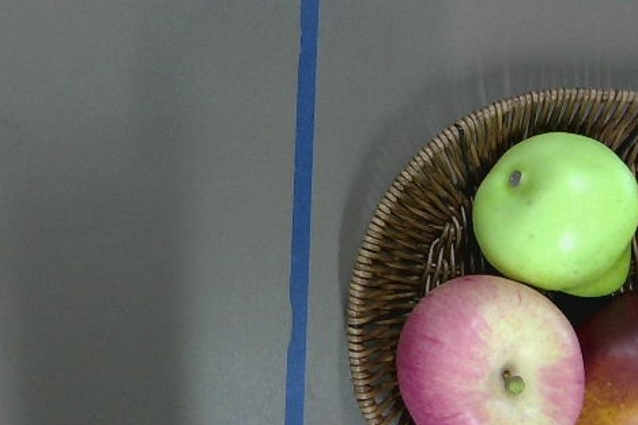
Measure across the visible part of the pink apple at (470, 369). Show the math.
Physical size: about 8.0 cm
Edges: (397, 369), (582, 369)
Size in pixels = 582 - 397 = 185 px
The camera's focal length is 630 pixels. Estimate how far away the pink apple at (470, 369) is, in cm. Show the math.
Distance = focal length * physical size / size in pixels = 630 * 8.0 / 185 = 27.2 cm
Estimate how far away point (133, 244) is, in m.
0.341
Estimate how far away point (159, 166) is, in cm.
34.3
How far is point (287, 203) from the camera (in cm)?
34.6
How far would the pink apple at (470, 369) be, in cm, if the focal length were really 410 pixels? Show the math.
Distance = focal length * physical size / size in pixels = 410 * 8.0 / 185 = 17.7 cm
